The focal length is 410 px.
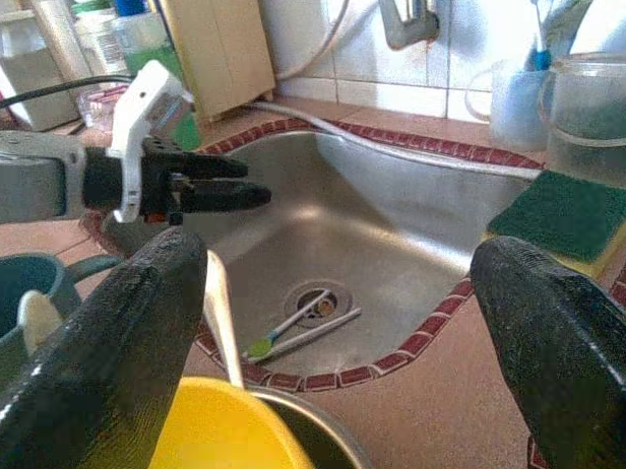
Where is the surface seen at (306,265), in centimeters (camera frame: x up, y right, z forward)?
(-4.3, -0.9, 58.3)

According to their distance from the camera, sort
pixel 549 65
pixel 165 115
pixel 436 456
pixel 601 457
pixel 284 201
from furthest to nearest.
pixel 284 201 > pixel 549 65 > pixel 165 115 > pixel 436 456 > pixel 601 457

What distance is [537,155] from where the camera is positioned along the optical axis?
388 mm

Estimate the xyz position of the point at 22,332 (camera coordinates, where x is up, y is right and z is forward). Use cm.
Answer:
(-3.6, -10.8, 15.2)

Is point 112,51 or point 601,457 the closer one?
point 601,457

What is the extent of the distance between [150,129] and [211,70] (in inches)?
14.25

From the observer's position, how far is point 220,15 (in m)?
0.577

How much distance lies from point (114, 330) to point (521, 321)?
0.234 feet

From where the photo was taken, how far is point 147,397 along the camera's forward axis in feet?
0.222

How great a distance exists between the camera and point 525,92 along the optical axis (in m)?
0.376

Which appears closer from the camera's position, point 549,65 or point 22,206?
point 22,206

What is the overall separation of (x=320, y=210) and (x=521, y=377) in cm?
56.0

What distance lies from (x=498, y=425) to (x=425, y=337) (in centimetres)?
6.2

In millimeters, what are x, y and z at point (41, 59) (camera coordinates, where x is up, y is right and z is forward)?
(326, -506, 754)

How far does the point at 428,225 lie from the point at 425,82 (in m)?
0.184

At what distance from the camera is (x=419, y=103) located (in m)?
0.538

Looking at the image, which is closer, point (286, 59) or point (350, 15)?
point (350, 15)

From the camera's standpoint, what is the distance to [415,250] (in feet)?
1.762

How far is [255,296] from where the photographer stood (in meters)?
0.545

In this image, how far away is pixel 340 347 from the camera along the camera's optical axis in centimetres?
45.0

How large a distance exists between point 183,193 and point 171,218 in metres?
0.021

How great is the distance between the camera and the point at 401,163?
0.486 m

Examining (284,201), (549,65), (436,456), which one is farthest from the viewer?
(284,201)
